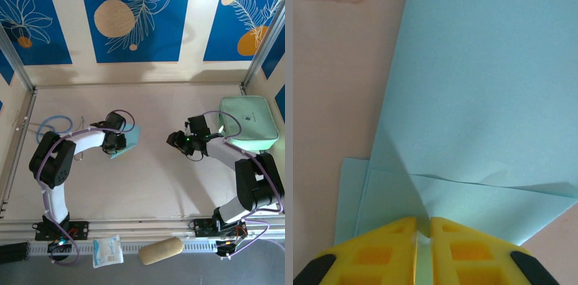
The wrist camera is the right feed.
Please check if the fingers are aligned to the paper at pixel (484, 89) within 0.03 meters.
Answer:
no
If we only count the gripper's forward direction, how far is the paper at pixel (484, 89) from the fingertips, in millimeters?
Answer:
23 millimeters from the fingertips.
